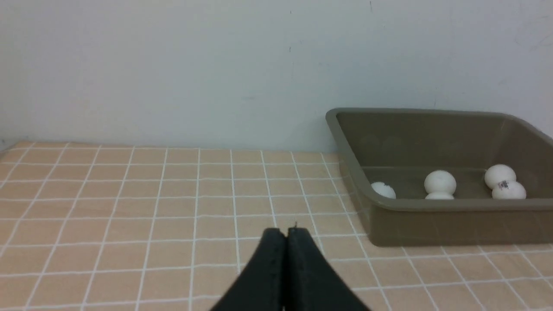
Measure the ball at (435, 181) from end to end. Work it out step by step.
Actual size ≈ 3.9 cm
Edges: (424, 181), (455, 182)
Apparent size = √((455 - 424)² + (182 - 181)²) = 31 px
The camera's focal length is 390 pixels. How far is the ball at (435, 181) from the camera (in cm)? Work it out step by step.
Depth = focal length · actual size / apparent size = 390 · 3.9 / 31 = 49.1 cm
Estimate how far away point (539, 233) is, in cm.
45.4
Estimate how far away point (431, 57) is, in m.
0.55
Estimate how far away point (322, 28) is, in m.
0.52
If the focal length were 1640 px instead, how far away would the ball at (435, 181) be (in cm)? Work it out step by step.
Depth = focal length · actual size / apparent size = 1640 · 3.9 / 31 = 206.3 cm
